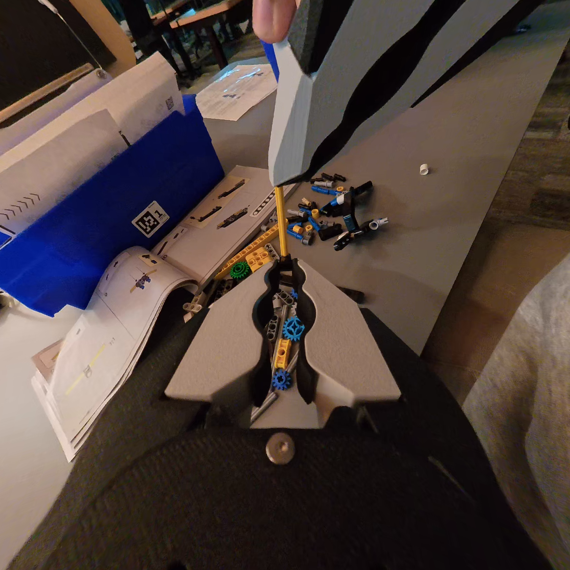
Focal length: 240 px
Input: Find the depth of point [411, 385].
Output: 6.7 centimetres.
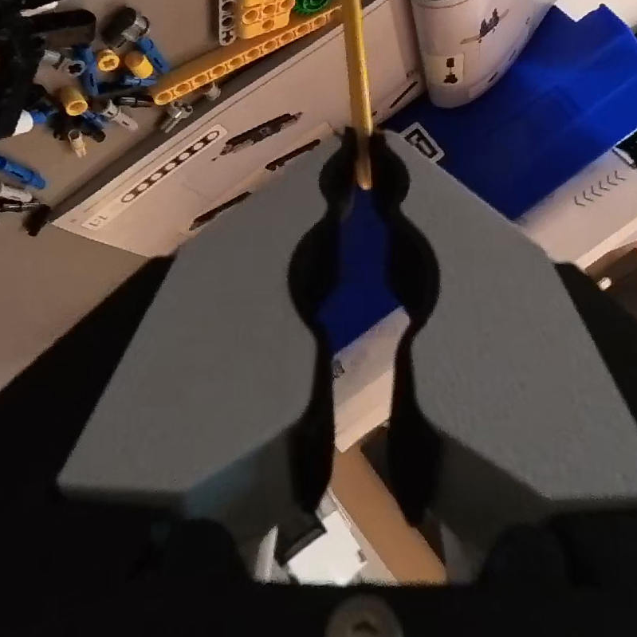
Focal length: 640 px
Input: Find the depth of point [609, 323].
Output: 8.3 centimetres.
